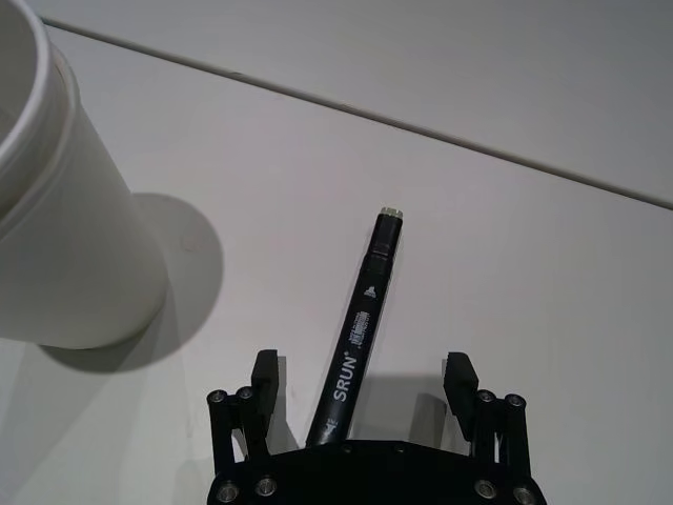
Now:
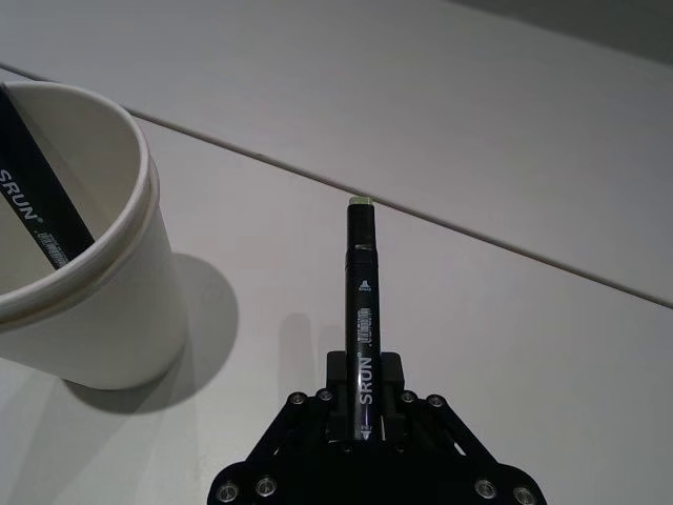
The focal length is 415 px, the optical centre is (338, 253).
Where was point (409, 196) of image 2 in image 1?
[412, 113]
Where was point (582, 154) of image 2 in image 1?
[612, 53]
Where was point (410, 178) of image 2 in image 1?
[413, 92]
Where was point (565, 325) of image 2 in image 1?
[592, 251]
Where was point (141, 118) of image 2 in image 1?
[97, 39]
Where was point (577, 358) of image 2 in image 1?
[606, 286]
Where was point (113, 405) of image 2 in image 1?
[92, 364]
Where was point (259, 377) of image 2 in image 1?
[251, 325]
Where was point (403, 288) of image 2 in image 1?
[408, 219]
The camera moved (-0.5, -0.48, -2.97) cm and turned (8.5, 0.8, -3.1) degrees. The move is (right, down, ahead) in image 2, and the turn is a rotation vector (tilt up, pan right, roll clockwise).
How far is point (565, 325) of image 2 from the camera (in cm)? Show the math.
Match in image 1: (592, 251)
Lens distortion: small
With the camera's turn undone = (592, 251) rotated by (-8.5, -0.8, 3.1) degrees = (585, 326)
Disparity in x = 585 - 565 = 20 px
Pixels from centre = 585 - 338 = 247 px
Depth = (focal length × move right - pixels from centre × move ahead) / disparity = (415 × (-0.5) - 247 × (-2.97)) / 20 = (-207.5 - (-733.59)) / 20 = 526.09 / 20 = 26.3 cm
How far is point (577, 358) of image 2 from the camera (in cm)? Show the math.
Match in image 1: (606, 286)
Lens distortion: small
With the camera's turn undone = (606, 286) rotated by (-8.5, -0.8, 3.1) degrees = (601, 363)
Disparity in x = 601 - 577 = 24 px
Pixels from centre = 601 - 338 = 263 px
Depth = (focal length × move right - pixels from centre × move ahead) / disparity = (415 × (-0.5) - 263 × (-2.97)) / 24 = (-207.5 - (-781.11)) / 24 = 573.61 / 24 = 23.9 cm
